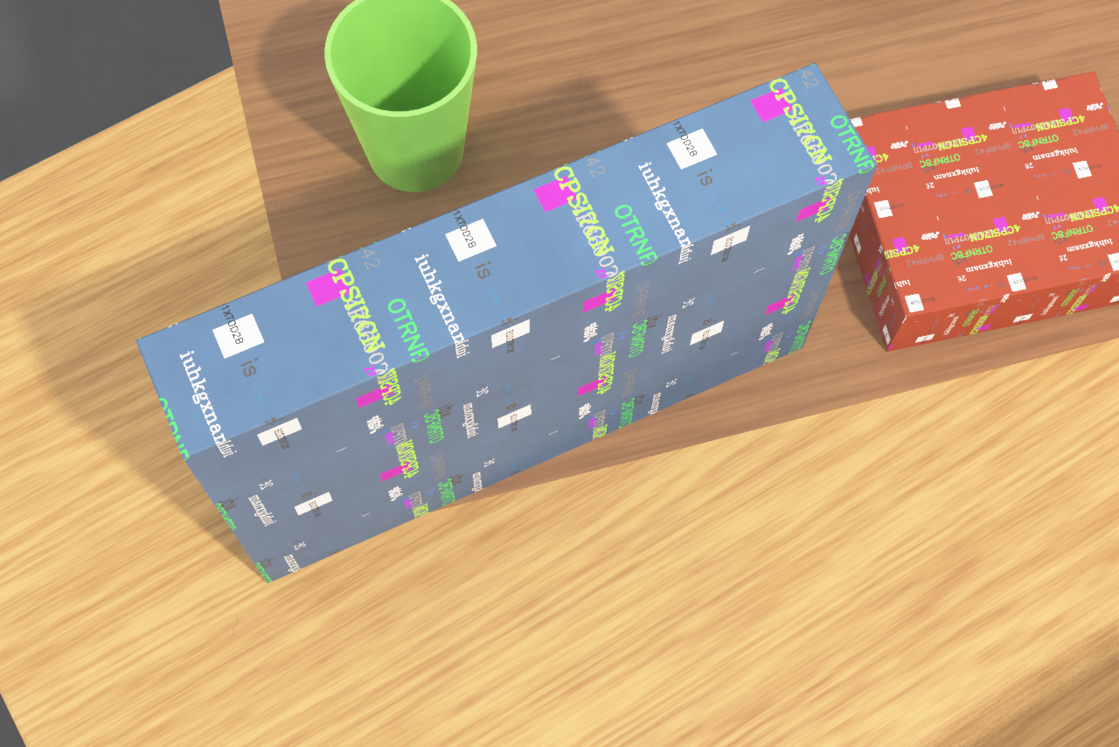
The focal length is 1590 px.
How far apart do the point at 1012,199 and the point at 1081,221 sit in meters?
0.037

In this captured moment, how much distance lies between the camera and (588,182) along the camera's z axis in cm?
66.0

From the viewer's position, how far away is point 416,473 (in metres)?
0.757

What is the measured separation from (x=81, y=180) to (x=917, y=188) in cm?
45.9

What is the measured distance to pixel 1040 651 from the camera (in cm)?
80.0

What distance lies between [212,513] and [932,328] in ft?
1.271

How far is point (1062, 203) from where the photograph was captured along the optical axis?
83.5 cm

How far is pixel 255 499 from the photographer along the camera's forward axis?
692 millimetres

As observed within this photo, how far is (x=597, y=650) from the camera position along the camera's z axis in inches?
31.40

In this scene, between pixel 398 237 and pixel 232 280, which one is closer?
pixel 398 237

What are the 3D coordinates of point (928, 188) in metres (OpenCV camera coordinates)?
(0.194, -0.097, 0.837)

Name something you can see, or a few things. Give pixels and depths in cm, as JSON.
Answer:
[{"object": "box", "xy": [514, 324], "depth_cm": 64.4}]

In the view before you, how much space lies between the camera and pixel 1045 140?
0.848 metres

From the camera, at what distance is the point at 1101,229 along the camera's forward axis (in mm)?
829

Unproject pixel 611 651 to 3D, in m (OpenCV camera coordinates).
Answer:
(0.026, 0.139, 0.798)

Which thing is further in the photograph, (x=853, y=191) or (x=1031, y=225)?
(x=1031, y=225)

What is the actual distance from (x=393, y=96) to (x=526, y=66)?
0.083m

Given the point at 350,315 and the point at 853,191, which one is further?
the point at 853,191
